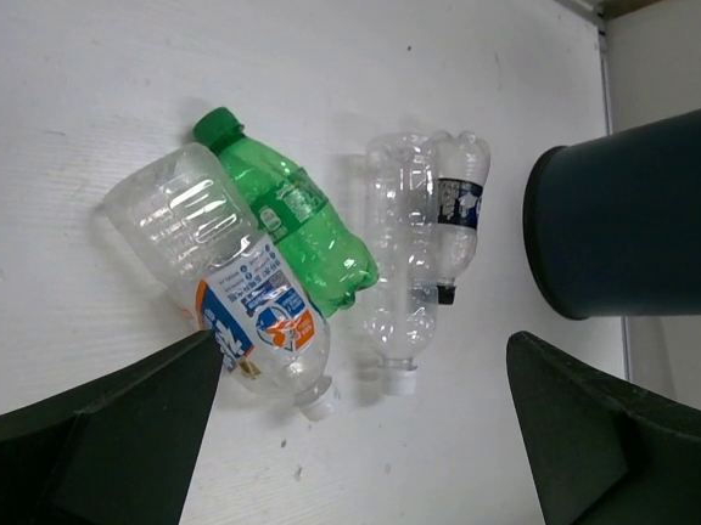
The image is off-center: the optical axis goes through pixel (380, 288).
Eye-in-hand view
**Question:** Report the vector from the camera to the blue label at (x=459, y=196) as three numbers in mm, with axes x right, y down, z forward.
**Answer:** (69, -81, 416)

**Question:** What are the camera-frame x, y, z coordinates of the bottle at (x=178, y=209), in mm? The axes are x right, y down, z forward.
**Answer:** (-112, -44, 262)

